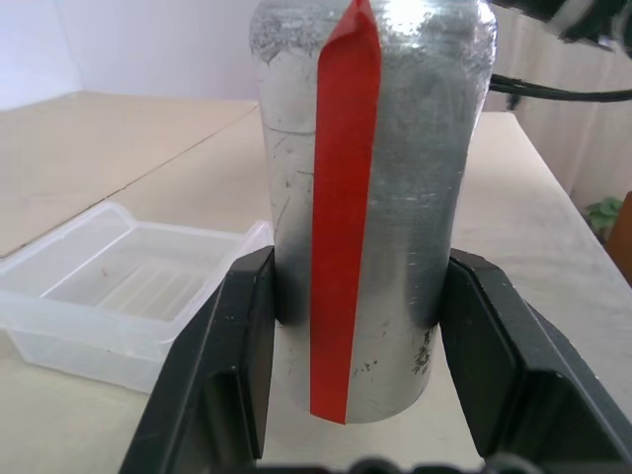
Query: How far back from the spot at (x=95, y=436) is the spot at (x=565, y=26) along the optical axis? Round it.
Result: 8 centimetres
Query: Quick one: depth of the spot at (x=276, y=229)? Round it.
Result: 8 centimetres
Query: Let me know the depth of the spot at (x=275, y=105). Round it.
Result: 7 centimetres
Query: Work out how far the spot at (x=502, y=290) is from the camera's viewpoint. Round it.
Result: 7 centimetres
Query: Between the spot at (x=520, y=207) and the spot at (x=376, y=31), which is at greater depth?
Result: the spot at (x=520, y=207)
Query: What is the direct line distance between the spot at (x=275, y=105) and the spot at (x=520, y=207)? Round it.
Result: 31 centimetres
